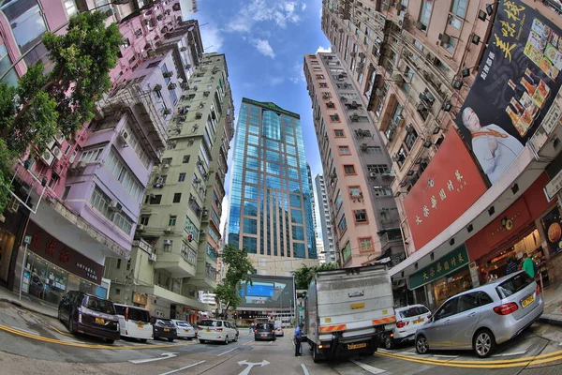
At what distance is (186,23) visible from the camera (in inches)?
1527

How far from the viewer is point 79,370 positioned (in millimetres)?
5973

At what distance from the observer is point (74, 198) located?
652 inches

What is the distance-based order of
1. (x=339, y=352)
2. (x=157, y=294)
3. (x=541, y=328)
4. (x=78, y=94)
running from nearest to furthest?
(x=541, y=328) → (x=339, y=352) → (x=78, y=94) → (x=157, y=294)

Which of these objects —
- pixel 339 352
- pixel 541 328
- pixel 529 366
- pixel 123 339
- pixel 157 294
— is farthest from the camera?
pixel 157 294

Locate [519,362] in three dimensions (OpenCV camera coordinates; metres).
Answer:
(4.12, 3.02, 5.04)

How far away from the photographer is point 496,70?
12211 mm

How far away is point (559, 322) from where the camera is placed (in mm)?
6090

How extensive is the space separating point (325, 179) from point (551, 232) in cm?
4069

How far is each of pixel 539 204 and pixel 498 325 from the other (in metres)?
7.68

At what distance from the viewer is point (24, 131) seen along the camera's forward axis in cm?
898

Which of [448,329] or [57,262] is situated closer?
[448,329]

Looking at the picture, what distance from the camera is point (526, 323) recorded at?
614cm

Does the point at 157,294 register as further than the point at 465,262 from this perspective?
Yes

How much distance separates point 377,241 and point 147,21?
32.2 metres

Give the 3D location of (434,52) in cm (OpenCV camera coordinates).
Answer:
(971, -858, 1850)

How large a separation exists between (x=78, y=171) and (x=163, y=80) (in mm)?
13508

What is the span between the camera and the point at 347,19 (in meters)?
34.5

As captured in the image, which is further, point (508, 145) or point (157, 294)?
point (157, 294)

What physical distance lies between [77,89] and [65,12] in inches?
375

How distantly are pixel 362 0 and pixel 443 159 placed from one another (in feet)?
70.8

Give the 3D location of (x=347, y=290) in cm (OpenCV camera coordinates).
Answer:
(216, 335, 955)

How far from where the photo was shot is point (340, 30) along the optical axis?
129 feet
